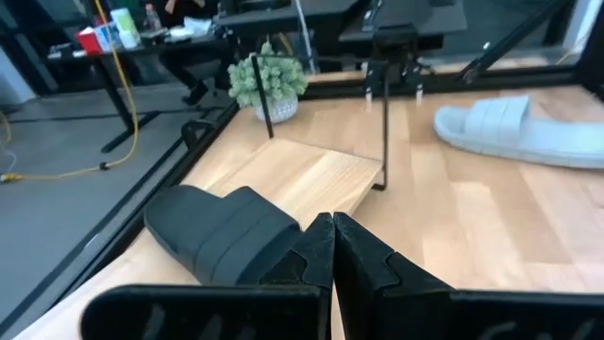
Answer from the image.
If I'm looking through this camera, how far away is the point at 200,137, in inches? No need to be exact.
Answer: Roughly 24 inches.
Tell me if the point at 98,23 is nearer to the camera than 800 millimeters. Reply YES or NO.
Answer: NO
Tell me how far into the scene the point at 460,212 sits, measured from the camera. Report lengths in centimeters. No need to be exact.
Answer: It's about 38 centimeters away.
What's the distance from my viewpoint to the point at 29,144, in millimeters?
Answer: The point at 29,144 sits about 2906 millimeters away.
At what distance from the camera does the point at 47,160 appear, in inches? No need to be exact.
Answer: I'd say 102 inches.
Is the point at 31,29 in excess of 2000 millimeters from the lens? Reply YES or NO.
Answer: YES
